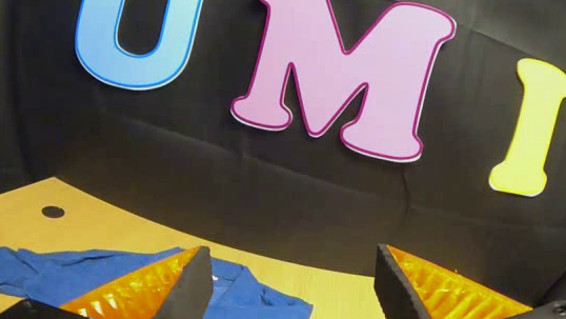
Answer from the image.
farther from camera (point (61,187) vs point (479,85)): Point (61,187)
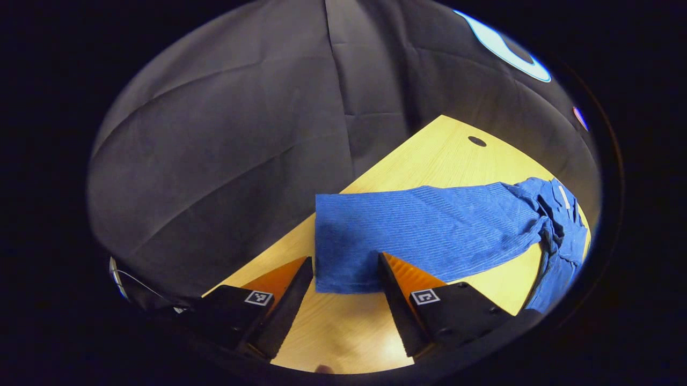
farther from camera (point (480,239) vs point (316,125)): Point (316,125)
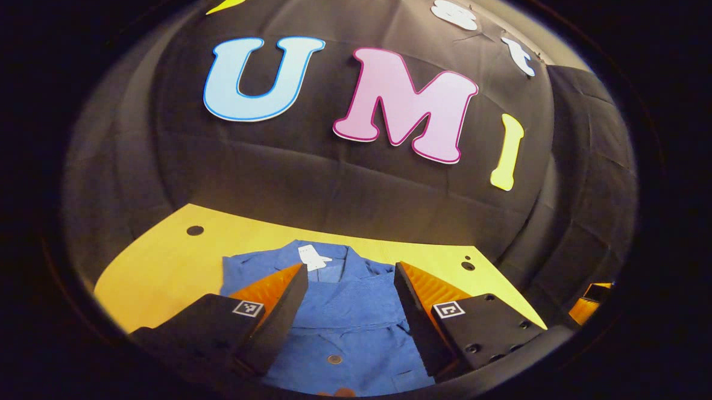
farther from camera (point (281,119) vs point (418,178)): Point (418,178)
